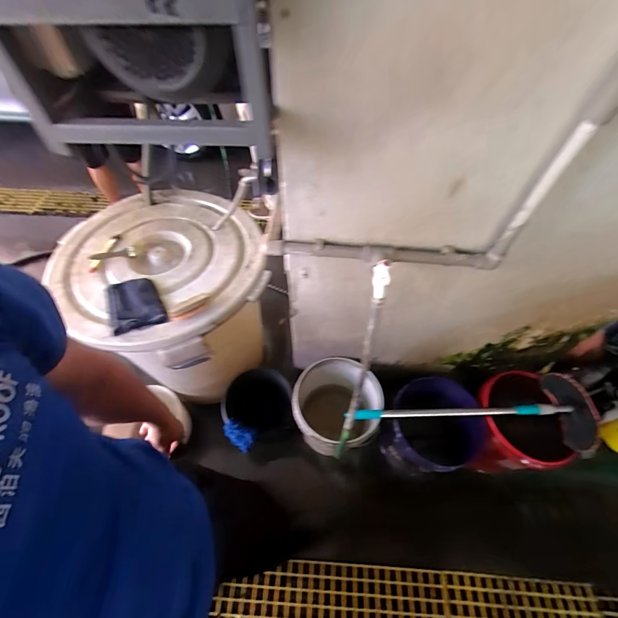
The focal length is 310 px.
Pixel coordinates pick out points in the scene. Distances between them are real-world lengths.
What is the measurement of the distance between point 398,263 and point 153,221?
2.591 ft

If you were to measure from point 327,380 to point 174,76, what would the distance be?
1.034m

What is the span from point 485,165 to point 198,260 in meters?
0.758

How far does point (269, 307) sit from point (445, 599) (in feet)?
4.891

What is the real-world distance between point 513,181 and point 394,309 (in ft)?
1.400

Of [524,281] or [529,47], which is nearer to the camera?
[529,47]

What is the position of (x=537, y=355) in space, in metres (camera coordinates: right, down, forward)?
(0.792, 0.162, 1.074)

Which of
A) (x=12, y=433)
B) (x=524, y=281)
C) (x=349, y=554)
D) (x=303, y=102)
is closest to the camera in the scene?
(x=12, y=433)

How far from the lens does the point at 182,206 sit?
104.6 centimetres

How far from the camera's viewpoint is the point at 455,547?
1.121m

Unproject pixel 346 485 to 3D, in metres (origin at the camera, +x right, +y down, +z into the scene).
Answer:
(0.156, 0.734, 1.301)

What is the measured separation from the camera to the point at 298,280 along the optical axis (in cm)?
83.5

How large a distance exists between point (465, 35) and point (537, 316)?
762 millimetres

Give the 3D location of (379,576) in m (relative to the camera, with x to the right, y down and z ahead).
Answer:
(0.251, 0.956, 1.113)

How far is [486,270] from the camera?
28.04 inches

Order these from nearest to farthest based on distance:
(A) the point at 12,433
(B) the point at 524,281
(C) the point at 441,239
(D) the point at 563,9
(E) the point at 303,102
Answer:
(A) the point at 12,433, (D) the point at 563,9, (E) the point at 303,102, (C) the point at 441,239, (B) the point at 524,281

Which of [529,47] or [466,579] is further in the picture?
[466,579]

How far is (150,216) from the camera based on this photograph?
1032 mm

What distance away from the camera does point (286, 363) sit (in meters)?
1.600

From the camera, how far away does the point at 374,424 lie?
1031 mm

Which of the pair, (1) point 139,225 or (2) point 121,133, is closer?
(2) point 121,133

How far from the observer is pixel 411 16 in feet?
1.299

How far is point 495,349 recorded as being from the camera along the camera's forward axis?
3.482 ft
